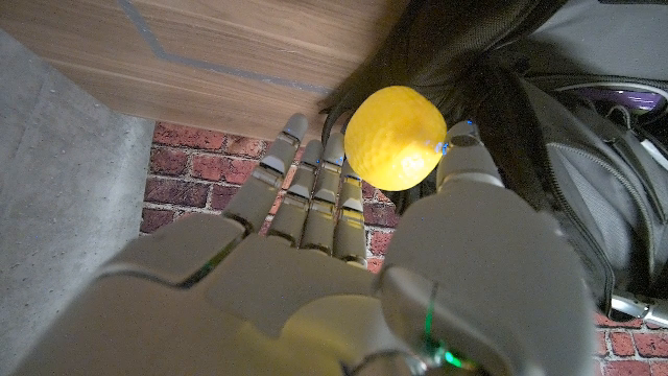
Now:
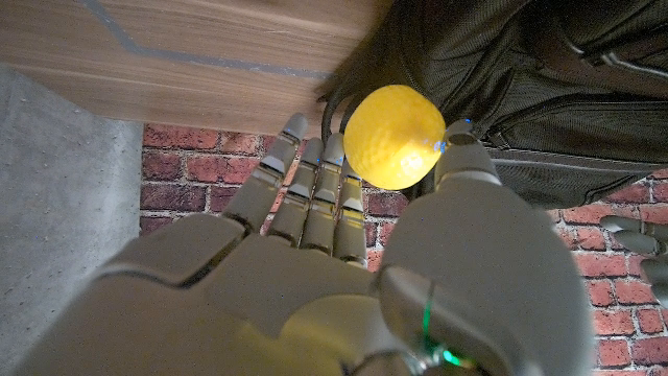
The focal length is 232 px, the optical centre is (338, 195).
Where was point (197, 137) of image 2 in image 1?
[205, 137]
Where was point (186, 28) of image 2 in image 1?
[211, 42]
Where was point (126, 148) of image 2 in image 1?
[136, 143]
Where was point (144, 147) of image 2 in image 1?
[154, 143]
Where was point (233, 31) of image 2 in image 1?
[251, 48]
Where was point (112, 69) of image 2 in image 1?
[138, 70]
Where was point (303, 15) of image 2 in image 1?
[312, 39]
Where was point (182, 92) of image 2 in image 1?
[197, 95]
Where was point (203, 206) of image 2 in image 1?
[204, 202]
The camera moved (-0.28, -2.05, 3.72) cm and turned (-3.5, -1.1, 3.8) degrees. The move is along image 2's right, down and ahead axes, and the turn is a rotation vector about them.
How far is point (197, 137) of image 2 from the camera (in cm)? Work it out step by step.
Match in image 1: (205, 137)
Lens distortion: small
Corrected for the turn = (205, 137) rotated by (3.5, 1.1, -3.8) degrees = (205, 131)
Disparity in x = 205 - 197 = 8 px, too small to triangulate
Estimated depth ≈ 56.5 cm
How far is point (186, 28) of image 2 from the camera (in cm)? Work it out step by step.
Match in image 1: (211, 42)
Lens distortion: small, but non-square pixels can throw off triangulation
Estimated depth ≈ 27.3 cm
